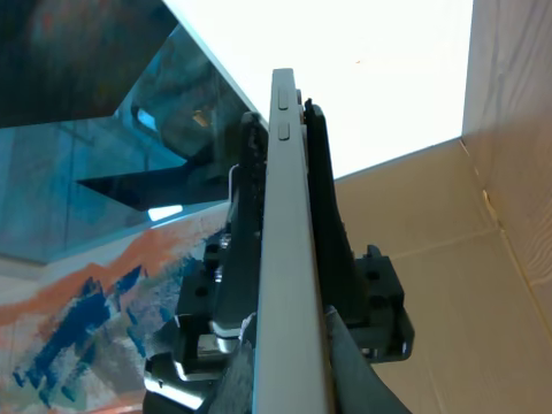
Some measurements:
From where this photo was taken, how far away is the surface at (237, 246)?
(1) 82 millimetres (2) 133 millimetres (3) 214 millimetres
2
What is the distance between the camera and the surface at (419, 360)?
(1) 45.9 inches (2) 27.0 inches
2
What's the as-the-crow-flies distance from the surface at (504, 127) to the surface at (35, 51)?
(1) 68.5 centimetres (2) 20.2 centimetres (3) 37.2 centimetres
1
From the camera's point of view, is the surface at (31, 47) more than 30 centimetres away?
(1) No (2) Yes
2
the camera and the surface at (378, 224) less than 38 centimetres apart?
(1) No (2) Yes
1
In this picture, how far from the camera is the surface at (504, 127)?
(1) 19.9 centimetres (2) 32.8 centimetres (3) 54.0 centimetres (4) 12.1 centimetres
3
